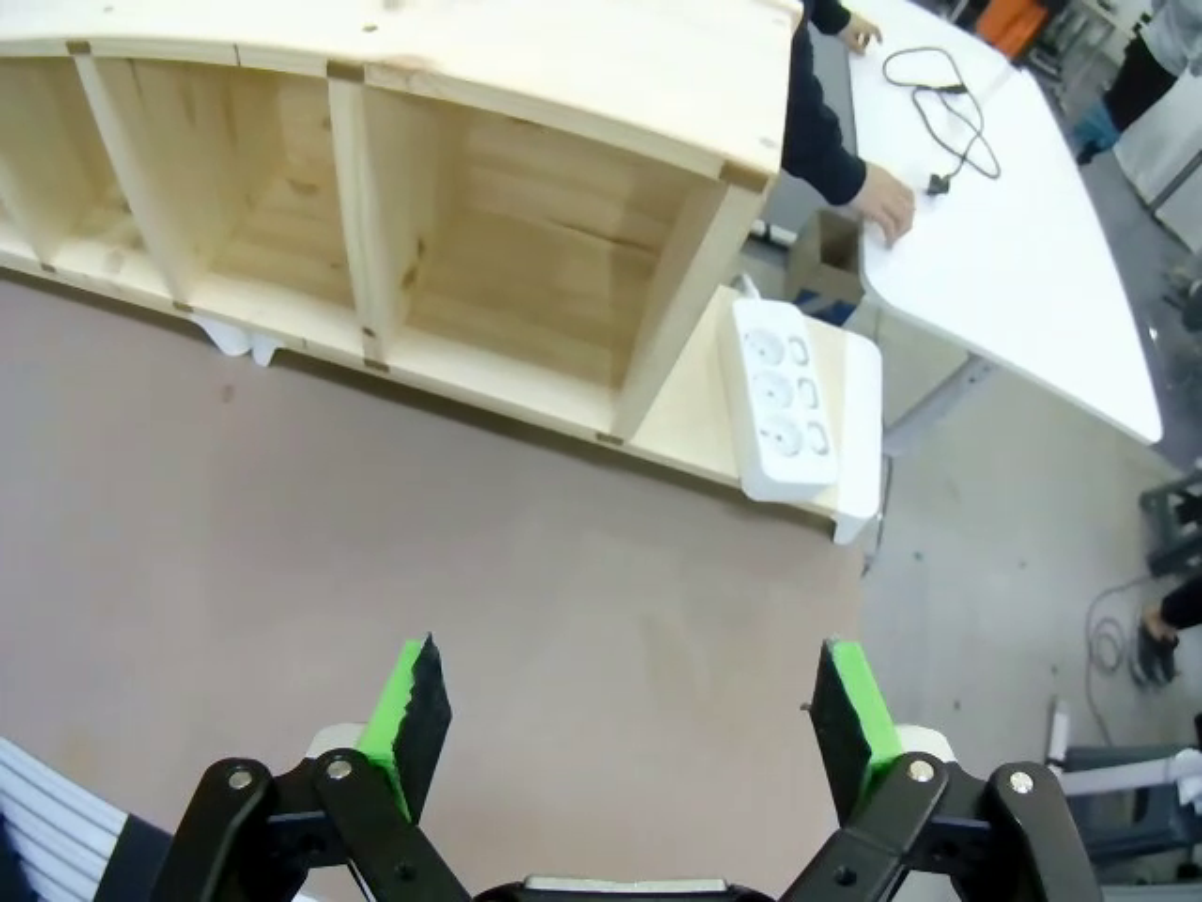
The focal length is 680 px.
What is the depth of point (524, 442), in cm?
57.4
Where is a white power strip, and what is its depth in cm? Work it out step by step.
Pixel: (774, 389)
Edge pixels: (728, 406), (821, 391)
Apparent size = sqrt((821 - 728)^2 + (406 - 391)^2) = 94 px
Actual size ≈ 8.0 cm
Distance = focal length * actual size / apparent size = 680 * 8.0 / 94 = 57.9 cm
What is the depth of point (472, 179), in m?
0.541
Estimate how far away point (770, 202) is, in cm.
211.0
